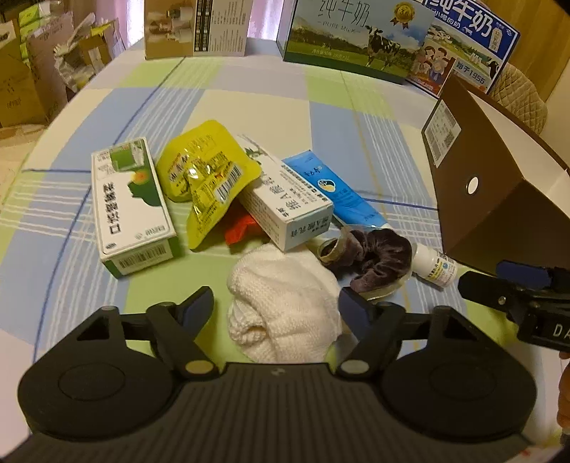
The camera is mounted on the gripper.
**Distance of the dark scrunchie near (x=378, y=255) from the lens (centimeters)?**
17.5 centimeters.

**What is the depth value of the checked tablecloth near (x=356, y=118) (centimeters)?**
34.9 centimeters.

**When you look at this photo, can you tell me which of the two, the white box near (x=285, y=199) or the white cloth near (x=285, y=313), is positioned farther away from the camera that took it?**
The white box.

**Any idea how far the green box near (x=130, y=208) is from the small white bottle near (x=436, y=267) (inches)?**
9.7 inches.

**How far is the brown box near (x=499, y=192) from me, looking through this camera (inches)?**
6.5 inches.

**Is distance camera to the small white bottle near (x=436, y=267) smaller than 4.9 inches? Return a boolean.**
False

